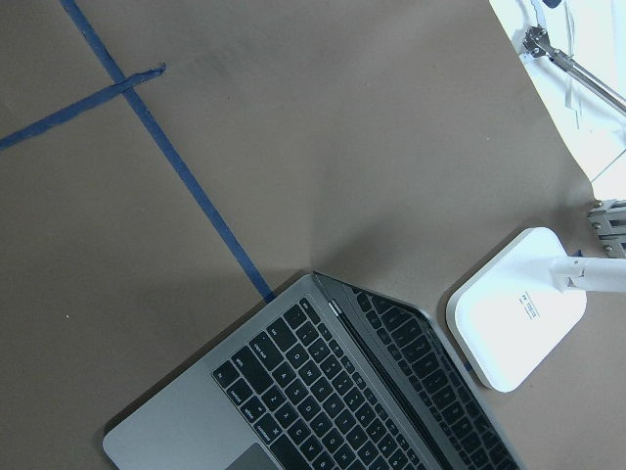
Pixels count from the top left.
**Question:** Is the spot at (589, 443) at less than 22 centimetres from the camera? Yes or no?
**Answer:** no

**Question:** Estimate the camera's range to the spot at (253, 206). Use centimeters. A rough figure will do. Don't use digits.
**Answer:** forty centimetres

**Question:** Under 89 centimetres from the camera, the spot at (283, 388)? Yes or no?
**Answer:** yes

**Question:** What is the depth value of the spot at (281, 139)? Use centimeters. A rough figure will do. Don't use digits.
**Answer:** forty-two centimetres

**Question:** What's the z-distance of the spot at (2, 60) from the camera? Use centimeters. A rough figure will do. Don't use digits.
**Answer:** thirty-four centimetres

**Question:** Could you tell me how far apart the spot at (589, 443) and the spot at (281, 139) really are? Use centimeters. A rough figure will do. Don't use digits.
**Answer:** fifty centimetres

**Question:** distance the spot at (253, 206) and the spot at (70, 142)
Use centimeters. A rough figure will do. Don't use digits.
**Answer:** fifteen centimetres

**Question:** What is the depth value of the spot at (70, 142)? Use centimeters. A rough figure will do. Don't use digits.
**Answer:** thirty-five centimetres

